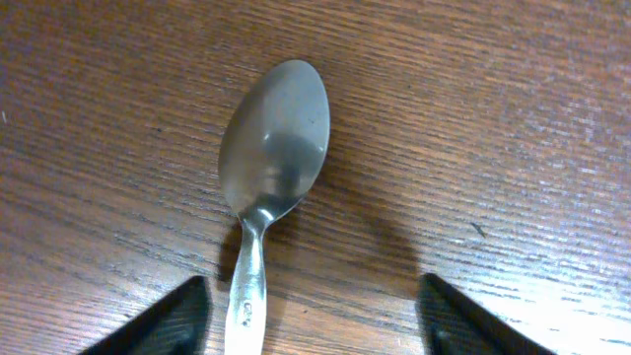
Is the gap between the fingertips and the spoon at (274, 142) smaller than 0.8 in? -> No
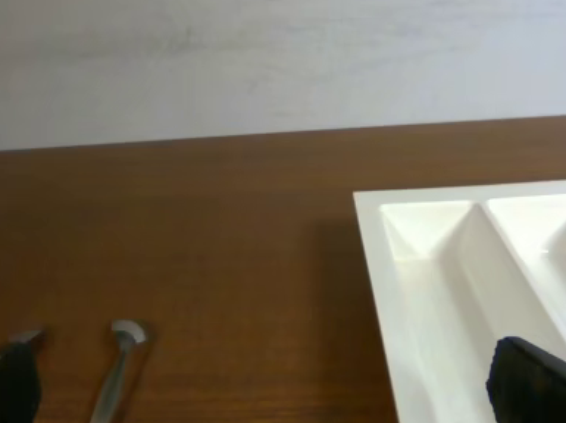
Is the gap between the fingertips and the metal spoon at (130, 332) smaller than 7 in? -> No
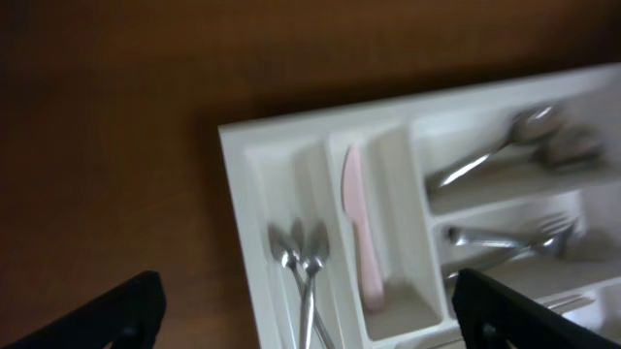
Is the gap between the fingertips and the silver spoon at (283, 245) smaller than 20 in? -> Yes
